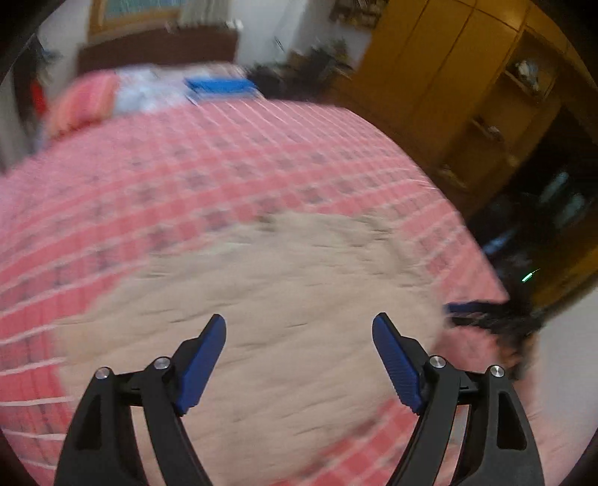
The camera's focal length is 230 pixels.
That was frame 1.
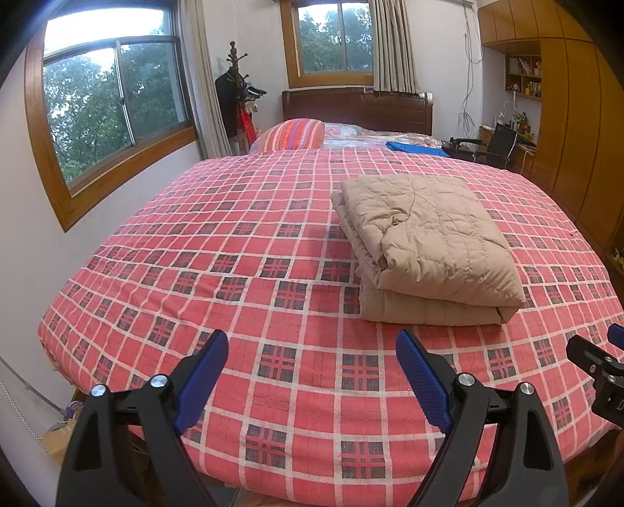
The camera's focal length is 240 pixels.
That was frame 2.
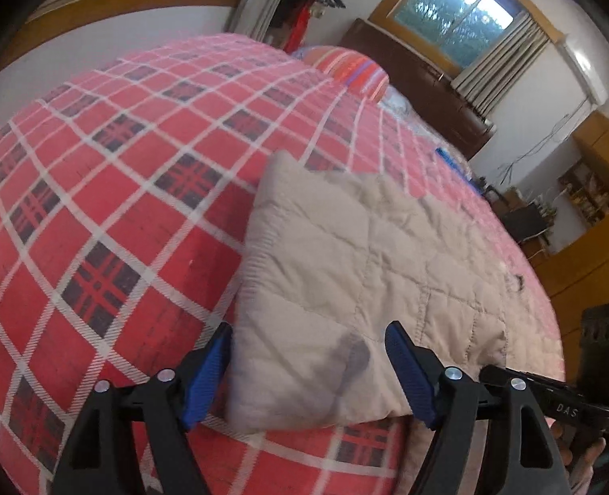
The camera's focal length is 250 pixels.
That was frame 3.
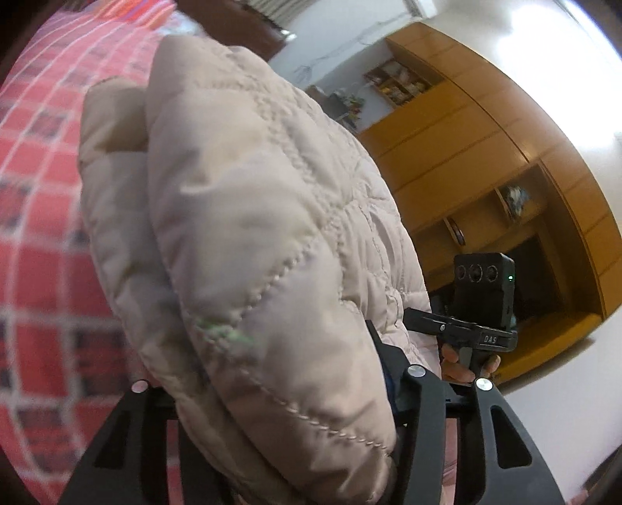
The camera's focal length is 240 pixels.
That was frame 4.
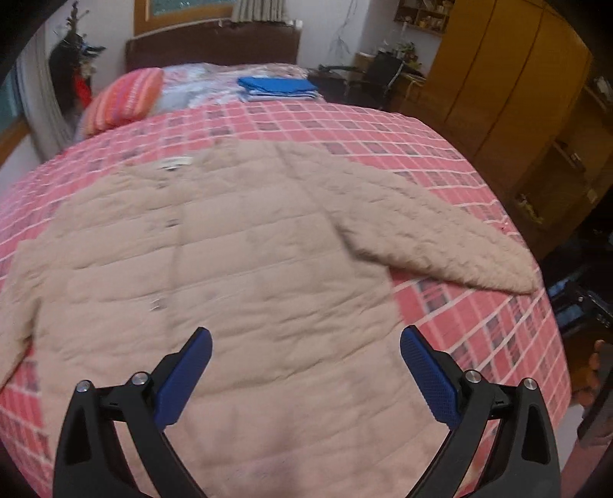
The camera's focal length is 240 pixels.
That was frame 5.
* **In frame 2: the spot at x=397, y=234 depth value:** 20.3 cm
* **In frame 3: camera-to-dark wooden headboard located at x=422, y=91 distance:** 166.4 cm
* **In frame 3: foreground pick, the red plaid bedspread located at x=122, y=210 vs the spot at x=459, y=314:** the red plaid bedspread located at x=122, y=210
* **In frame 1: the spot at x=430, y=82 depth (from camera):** 97.9 cm
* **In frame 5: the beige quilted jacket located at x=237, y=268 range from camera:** 22.0 cm
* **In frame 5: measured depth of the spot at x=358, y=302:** 22.2 cm
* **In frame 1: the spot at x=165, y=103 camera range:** 99.1 cm
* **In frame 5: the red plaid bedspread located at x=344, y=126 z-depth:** 41.8 cm
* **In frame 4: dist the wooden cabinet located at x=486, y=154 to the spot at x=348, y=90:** 189.5 cm
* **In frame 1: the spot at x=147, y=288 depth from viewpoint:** 21.6 cm
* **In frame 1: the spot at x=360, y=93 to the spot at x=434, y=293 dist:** 179.2 cm
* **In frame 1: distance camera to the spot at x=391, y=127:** 139.9 cm
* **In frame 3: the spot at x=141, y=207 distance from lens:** 12.0 cm
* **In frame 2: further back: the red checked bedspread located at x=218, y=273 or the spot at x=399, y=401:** the red checked bedspread located at x=218, y=273
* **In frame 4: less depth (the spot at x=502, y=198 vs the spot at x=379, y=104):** the spot at x=502, y=198
